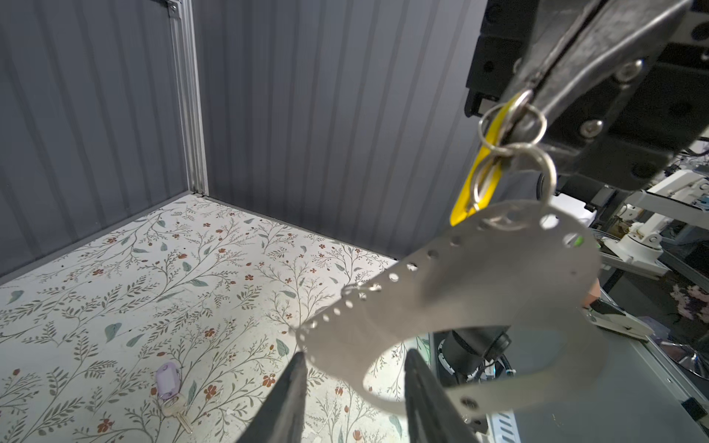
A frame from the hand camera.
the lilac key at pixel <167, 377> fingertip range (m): 0.381
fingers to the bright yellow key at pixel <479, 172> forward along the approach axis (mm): 21
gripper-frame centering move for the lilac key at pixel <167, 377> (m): 0.254 left and 0.242 down
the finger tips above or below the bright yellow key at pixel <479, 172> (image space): below
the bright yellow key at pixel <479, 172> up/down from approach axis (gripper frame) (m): 0.063 up
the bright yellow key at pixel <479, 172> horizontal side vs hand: right
